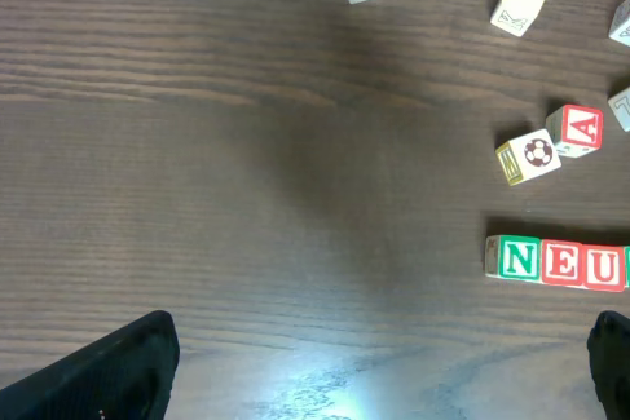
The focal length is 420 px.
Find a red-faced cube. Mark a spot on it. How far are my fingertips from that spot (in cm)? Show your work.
Where the fingertips would meet: at (375, 336), depth ≈ 9.5 cm
Red-faced cube: at (562, 273), depth ≈ 28.5 cm
Ahead = object depth - fingertip depth = 28.5 - 9.5 = 19.0 cm
Right of the fingertips ≈ 12.5 cm
Down from the fingertips ≈ 2.4 cm
Total distance = √(ahead² + right² + down²) = √(19.0² + 12.5² + 2.4²) = 22.9 cm
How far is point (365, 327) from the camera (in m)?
0.300
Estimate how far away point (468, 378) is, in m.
0.299
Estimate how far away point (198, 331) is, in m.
0.291
